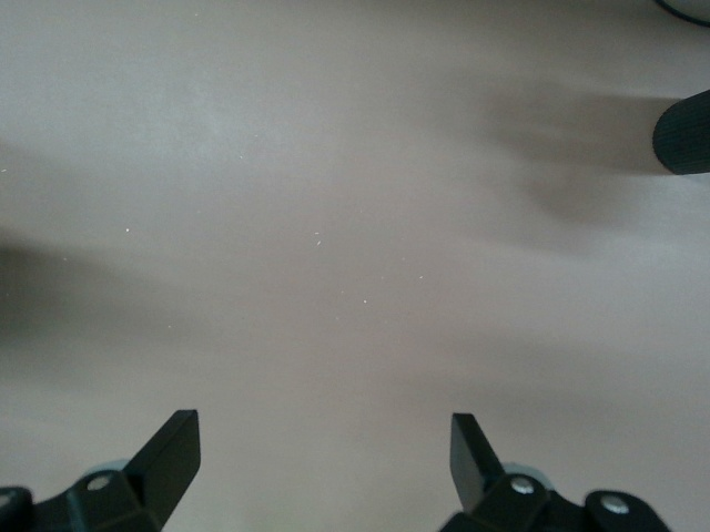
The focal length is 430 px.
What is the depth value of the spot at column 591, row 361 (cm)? ~58.9 centimetres
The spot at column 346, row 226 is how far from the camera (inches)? ~22.8 inches
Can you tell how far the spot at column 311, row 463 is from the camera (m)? ~0.626 metres
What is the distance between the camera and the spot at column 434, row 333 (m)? ~0.593 metres
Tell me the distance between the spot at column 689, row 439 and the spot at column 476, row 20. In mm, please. ~641 millimetres
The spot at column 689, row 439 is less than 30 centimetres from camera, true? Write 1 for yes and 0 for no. 0
